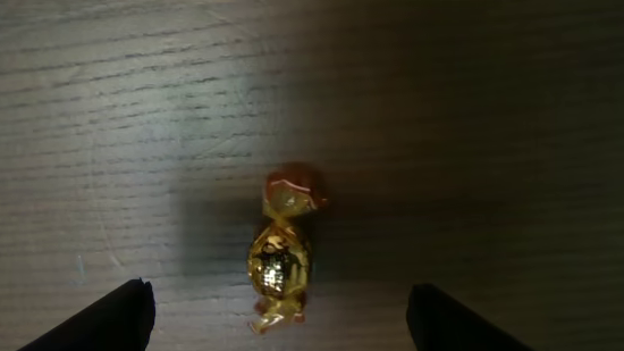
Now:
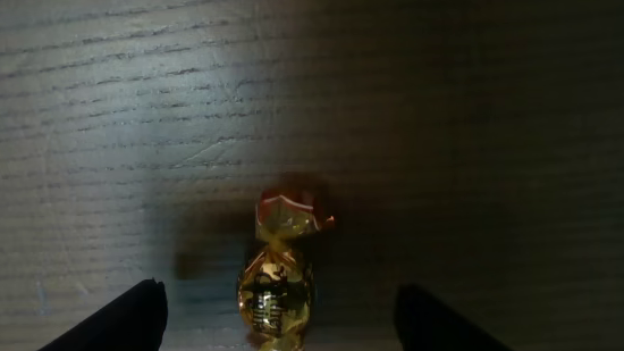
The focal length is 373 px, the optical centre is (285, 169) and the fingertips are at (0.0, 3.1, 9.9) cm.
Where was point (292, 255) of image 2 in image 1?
[293, 230]
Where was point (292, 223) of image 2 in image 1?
[293, 203]
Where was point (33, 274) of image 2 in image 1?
[75, 249]
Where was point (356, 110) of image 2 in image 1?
[345, 111]
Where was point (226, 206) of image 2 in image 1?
[238, 191]
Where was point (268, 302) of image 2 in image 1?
[273, 268]
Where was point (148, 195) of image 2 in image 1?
[174, 182]
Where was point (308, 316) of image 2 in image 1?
[306, 280]
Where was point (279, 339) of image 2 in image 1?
[282, 302]
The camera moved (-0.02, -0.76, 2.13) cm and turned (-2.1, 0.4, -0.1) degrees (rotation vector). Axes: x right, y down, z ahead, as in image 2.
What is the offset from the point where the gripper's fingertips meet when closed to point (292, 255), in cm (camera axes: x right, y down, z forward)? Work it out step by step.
Same point in image 1: (293, 230)
Lens distortion: small
Corrected for the turn = (293, 230) rotated by (2.1, -0.4, 0.1) degrees = (290, 216)
Disparity in y = 216 - 255 = -39 px
Pixels from centre = 216 - 169 = 47 px
Depth = (focal length · move down - pixels from centre · move ahead) / disparity = (373 · (-0.76) - 47 · 2.13) / (-39) = (-283.48 - 100.11) / (-39) = -383.59 / (-39) = 9.8 cm
Right of the camera = (x - centre x) · depth / focal length = (292 - 285) · 9.8 / 373 = 0.2 cm
Down from the camera = (y - centre y) · depth / focal length = (255 - 169) · 9.8 / 373 = 2.3 cm
Offset = (right, down, depth) - fingertips = (0.2, 2.3, 9.8) - (0.0, 3.1, 9.9) = (0.2, -0.8, -0.1) cm
Between the fingers? yes
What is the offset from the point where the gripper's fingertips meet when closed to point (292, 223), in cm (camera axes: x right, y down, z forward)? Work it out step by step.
Same point in image 1: (293, 203)
Lens distortion: small
Corrected for the turn = (293, 203) rotated by (2.1, -0.4, 0.1) degrees = (290, 189)
Disparity in y = 189 - 223 = -34 px
Pixels from centre = 189 - 169 = 20 px
Depth = (focal length · move down - pixels from centre · move ahead) / disparity = (373 · (-0.76) - 20 · 2.13) / (-34) = (-283.48 - 42.6) / (-34) = -326.08 / (-34) = 9.6 cm
Right of the camera = (x - centre x) · depth / focal length = (292 - 285) · 9.6 / 373 = 0.2 cm
Down from the camera = (y - centre y) · depth / focal length = (223 - 169) · 9.6 / 373 = 1.4 cm
Offset = (right, down, depth) - fingertips = (0.2, 1.4, 9.6) - (0.0, 3.1, 9.9) = (0.2, -1.7, -0.3) cm
Between the fingers? maybe
